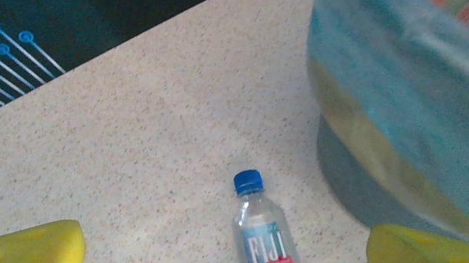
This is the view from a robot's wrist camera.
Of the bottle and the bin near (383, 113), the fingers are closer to the bin.
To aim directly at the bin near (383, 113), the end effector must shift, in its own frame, up.
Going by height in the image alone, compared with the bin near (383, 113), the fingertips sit lower.
